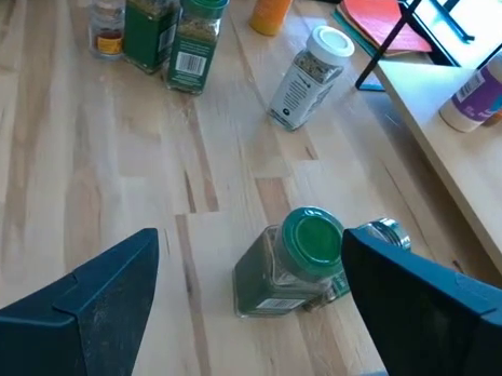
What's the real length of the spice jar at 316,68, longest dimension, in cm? Approx. 11.0 cm
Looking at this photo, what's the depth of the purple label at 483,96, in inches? Approx. 15.3 in
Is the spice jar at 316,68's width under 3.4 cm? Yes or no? No
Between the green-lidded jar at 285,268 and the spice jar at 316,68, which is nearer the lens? The green-lidded jar
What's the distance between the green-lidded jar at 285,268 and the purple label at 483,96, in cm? Approx. 34.9 cm
